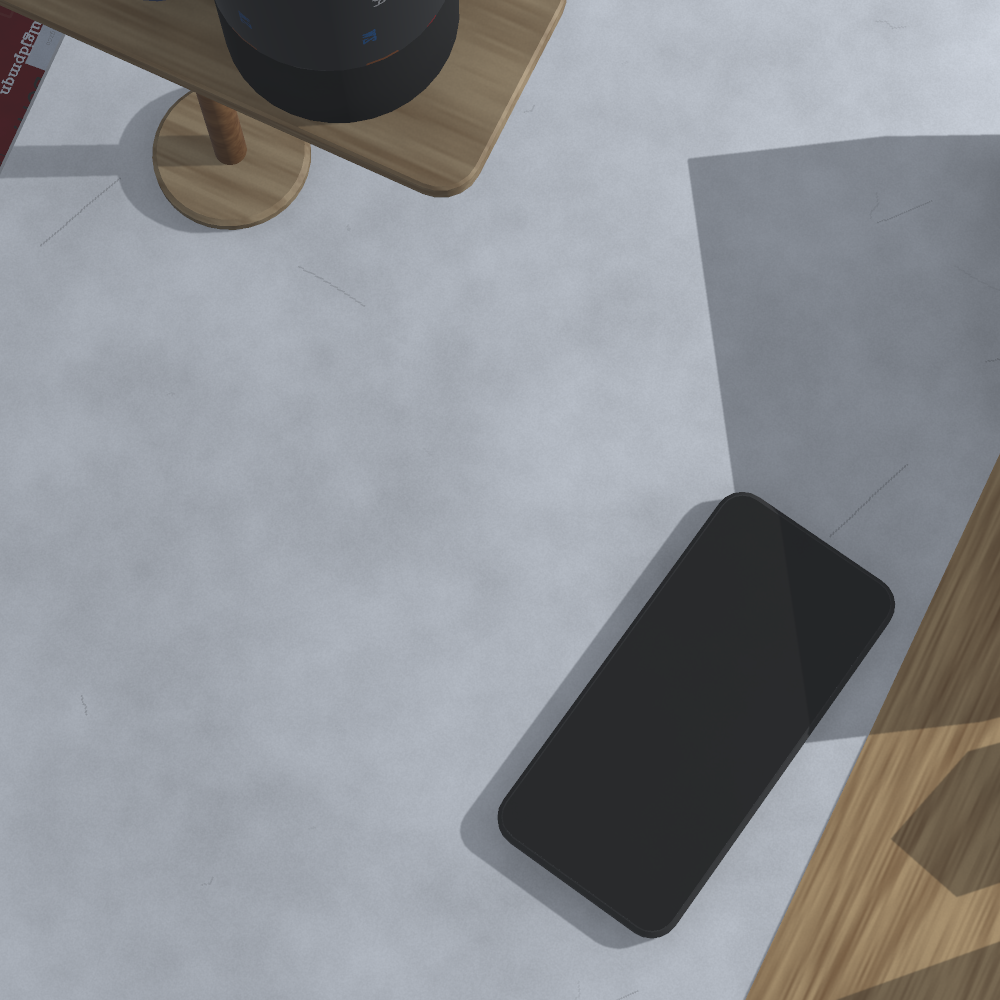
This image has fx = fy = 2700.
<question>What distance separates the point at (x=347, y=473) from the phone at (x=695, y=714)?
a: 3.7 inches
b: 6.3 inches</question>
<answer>b</answer>
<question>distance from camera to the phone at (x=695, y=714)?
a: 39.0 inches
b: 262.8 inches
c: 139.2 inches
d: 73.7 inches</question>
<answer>a</answer>
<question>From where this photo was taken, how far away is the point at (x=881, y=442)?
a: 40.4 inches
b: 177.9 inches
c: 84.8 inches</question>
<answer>a</answer>
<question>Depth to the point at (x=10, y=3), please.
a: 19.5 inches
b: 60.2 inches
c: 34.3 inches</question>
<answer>c</answer>
